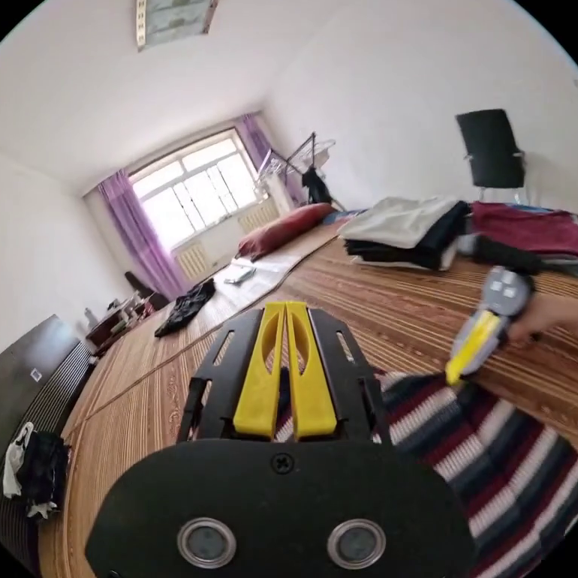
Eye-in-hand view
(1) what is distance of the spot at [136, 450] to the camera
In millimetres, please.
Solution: 518
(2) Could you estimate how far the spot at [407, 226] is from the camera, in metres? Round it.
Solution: 0.73
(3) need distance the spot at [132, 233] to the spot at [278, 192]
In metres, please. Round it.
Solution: 3.70
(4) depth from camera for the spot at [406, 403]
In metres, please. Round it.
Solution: 0.37
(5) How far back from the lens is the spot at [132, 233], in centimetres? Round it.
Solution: 430
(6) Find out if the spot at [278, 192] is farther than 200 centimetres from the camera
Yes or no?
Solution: Yes
